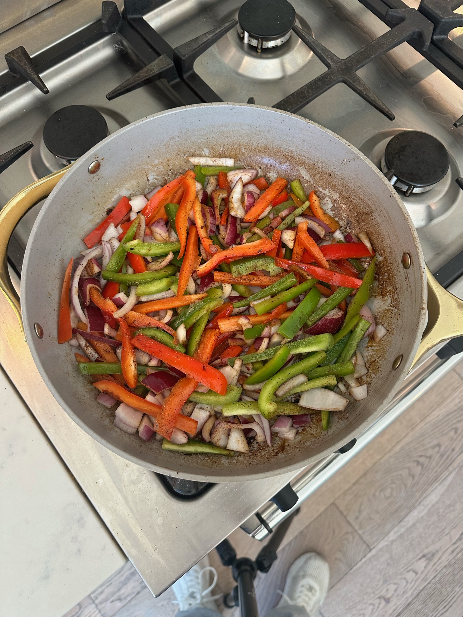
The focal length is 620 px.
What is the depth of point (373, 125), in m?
0.692
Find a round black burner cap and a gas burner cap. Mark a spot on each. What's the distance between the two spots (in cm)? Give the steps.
Round black burner cap: at (74, 131), depth: about 64.3 cm
Gas burner cap: at (415, 161), depth: about 64.4 cm
Gap in the image plane: about 35.7 cm
Depth gap = 64.4 - 64.3 = 0.1 cm
Straight-line distance = sqrt(gap in the image plane^2 + depth gap^2) = sqrt(35.7^2 + 0.1^2) = 35.7 cm
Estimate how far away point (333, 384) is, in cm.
60.3
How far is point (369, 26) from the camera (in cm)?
73.0
